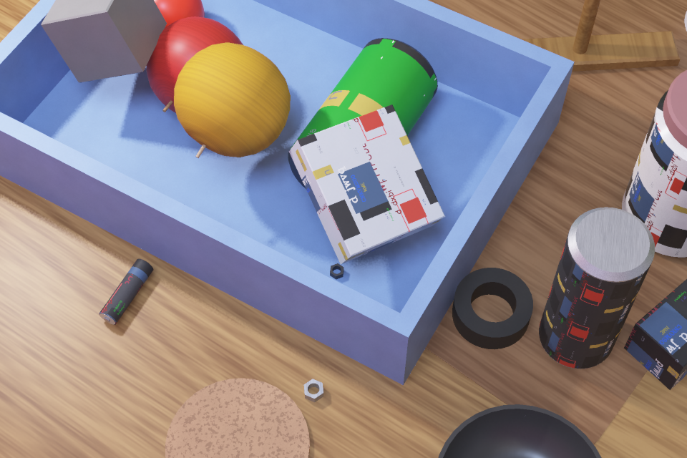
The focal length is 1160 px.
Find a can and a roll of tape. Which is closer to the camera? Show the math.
Can: at (595, 286), depth ≈ 70.7 cm
Roll of tape: at (499, 288), depth ≈ 82.8 cm
Compare the depths: 70.7 < 82.8
Closer to the camera: can
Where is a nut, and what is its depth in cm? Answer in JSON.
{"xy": [313, 384], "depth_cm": 79.9}
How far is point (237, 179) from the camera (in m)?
0.888
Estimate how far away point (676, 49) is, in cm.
94.4
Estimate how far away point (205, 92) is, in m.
0.788
